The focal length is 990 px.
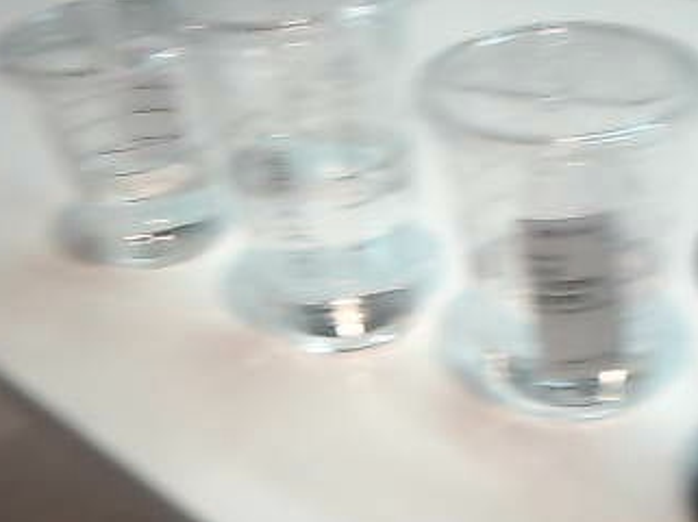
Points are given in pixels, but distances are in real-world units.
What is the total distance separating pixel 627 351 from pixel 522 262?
5.7 cm

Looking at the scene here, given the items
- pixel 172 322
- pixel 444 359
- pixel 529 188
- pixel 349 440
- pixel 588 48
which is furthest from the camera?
pixel 172 322

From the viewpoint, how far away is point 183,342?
1.412 feet

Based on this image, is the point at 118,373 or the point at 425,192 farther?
the point at 425,192

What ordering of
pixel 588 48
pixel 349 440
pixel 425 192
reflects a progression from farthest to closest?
pixel 425 192 > pixel 349 440 > pixel 588 48

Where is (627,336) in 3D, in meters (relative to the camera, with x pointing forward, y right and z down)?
(0.338, 0.097, 0.026)

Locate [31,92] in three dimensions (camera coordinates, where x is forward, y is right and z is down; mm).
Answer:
(444, -136, -72)

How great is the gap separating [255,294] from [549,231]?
0.599 feet

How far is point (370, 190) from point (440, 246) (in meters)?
0.108

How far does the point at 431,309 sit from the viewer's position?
0.426 m

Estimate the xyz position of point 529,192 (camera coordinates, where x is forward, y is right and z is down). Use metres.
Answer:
(0.299, 0.055, -0.021)

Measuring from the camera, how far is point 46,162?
1.979ft

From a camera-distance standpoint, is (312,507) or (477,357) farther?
(477,357)

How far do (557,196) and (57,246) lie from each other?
0.302 m

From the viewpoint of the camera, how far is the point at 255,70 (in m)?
0.338

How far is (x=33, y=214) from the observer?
54.8 cm

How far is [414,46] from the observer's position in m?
0.699

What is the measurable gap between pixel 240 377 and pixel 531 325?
129 mm

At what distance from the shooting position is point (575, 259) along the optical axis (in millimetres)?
311

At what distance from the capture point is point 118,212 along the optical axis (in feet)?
1.531

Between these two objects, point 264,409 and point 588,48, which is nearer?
point 588,48

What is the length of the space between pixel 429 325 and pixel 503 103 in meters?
0.132

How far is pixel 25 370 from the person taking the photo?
42.8 cm
